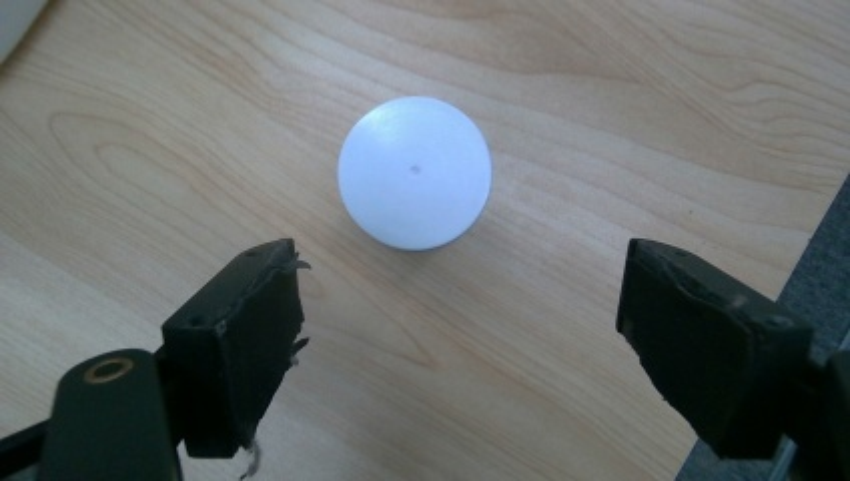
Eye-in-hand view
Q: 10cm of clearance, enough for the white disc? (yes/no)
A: yes
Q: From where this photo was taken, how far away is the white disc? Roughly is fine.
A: 11cm
